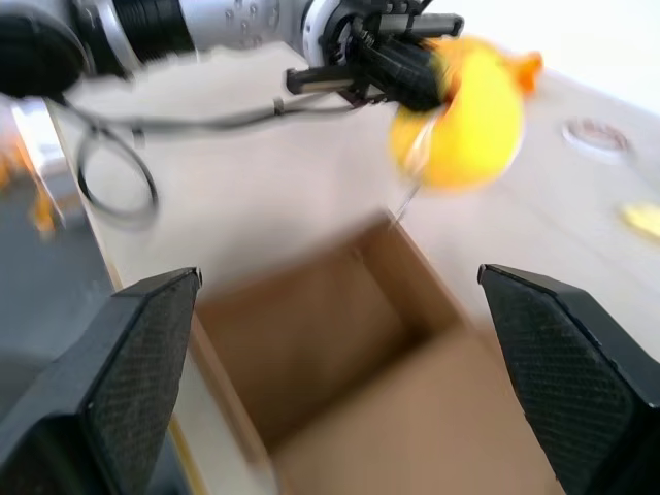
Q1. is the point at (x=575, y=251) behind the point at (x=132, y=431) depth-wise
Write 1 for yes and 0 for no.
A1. 1

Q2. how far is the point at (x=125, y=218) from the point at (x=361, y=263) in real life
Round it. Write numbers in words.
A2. Twenty-two centimetres

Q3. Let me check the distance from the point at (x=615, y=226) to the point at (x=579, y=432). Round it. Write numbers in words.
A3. Forty-seven centimetres

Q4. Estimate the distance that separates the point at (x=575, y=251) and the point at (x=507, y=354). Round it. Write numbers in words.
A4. Thirty-eight centimetres

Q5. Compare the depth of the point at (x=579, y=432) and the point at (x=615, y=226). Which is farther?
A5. The point at (x=615, y=226)

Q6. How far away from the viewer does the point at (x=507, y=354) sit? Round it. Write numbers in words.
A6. Nine centimetres

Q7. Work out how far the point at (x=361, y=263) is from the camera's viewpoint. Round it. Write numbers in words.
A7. Thirty-four centimetres

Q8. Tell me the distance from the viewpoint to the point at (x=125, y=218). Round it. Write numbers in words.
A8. Thirty-eight centimetres

